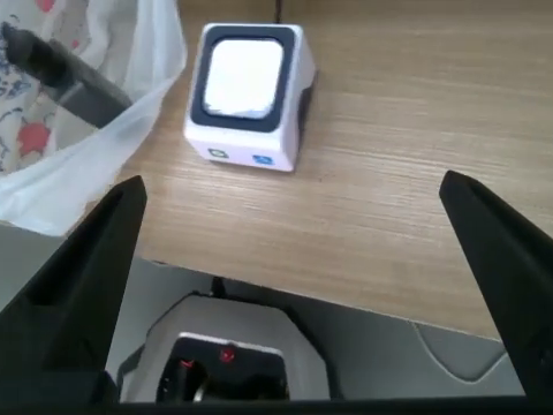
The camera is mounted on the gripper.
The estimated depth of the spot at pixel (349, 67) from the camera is 14.5in.
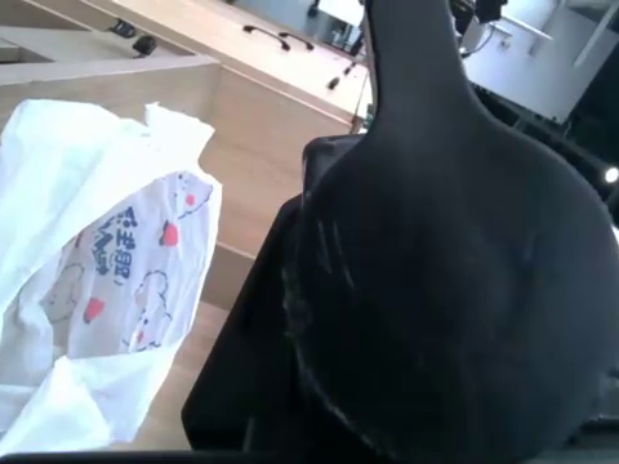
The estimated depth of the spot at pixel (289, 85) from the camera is 29.2in.
